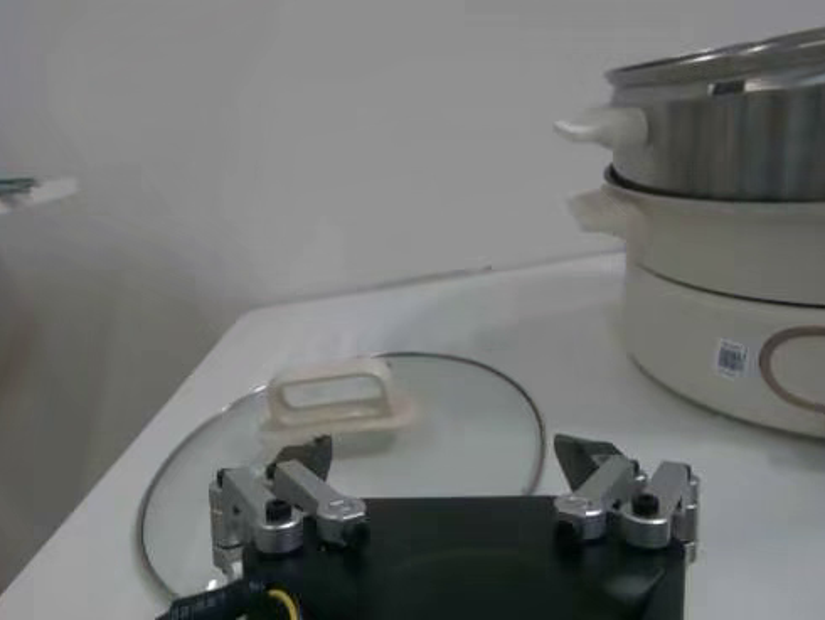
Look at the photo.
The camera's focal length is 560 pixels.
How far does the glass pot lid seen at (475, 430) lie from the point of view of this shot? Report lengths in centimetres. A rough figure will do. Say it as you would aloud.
forty centimetres
